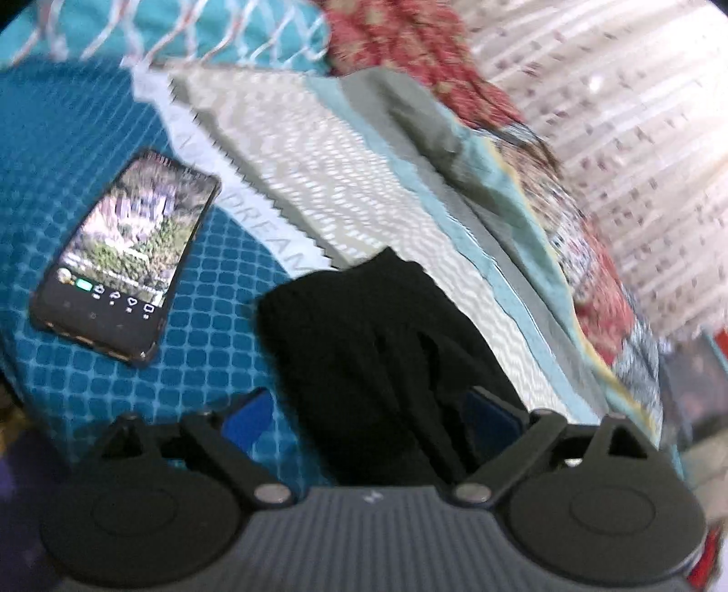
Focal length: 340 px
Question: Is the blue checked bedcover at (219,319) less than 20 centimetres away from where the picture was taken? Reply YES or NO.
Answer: YES

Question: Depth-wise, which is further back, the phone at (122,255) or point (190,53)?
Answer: point (190,53)

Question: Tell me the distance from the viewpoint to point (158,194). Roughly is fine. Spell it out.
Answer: eighteen centimetres

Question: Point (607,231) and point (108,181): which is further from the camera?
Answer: point (607,231)

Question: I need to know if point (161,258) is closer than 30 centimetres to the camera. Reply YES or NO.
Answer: YES

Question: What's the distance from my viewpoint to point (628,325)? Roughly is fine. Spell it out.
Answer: seventy-three centimetres

